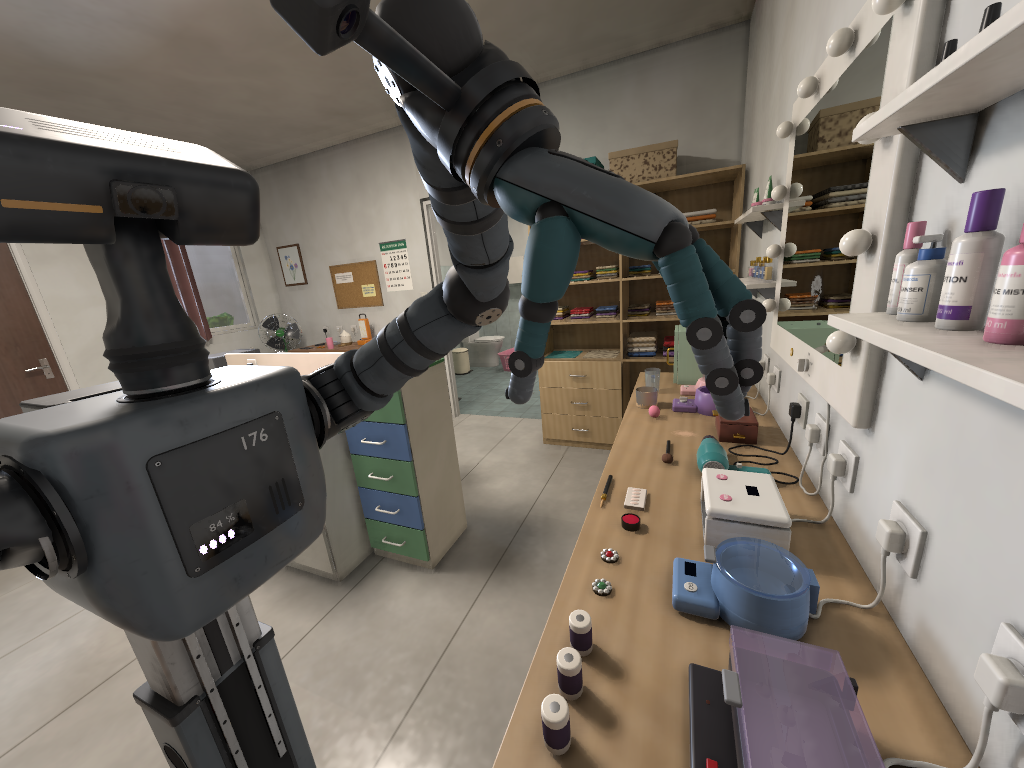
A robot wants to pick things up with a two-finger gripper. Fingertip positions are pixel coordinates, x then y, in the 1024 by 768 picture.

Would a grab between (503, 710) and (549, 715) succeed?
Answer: No

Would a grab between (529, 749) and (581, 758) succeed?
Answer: No

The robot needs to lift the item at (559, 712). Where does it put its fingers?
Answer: [[534, 724], [576, 723]]

